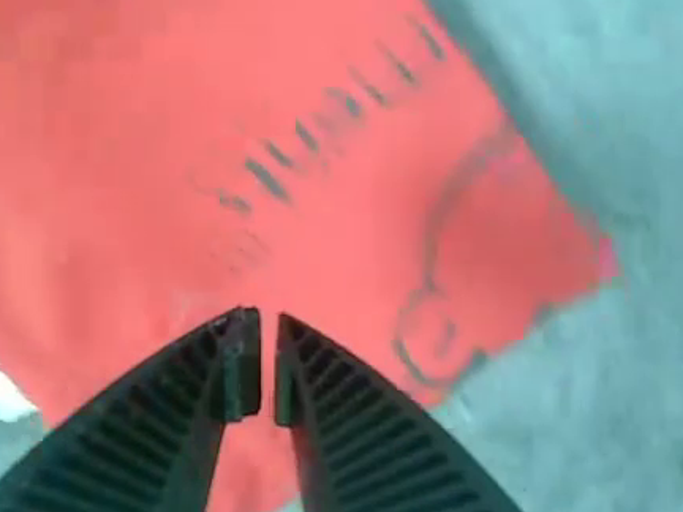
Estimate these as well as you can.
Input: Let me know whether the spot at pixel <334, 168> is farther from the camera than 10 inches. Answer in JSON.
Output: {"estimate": false}
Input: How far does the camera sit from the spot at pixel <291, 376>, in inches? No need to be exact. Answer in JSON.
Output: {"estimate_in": 5}
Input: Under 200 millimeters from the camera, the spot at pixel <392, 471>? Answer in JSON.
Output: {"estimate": true}
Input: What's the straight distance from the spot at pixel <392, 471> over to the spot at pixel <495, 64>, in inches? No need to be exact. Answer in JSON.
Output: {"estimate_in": 5}
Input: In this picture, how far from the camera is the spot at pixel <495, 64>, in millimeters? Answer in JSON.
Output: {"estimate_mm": 196}
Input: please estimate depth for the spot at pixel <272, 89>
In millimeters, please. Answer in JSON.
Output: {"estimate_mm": 193}
